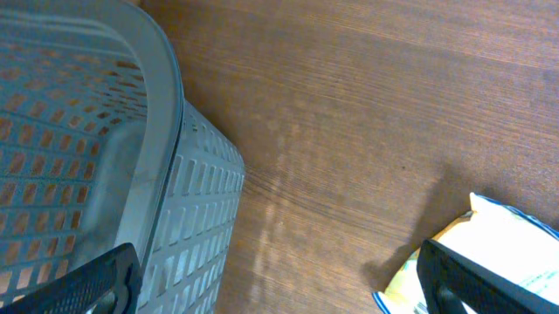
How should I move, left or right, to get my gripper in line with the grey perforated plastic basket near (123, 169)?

left

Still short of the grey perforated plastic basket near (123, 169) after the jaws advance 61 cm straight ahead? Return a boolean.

false

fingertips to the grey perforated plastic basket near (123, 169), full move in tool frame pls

left: 24.3 cm, then down: 13.6 cm, then forward: 31.1 cm

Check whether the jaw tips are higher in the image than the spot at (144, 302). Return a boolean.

true

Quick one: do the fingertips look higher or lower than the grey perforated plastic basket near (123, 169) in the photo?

lower

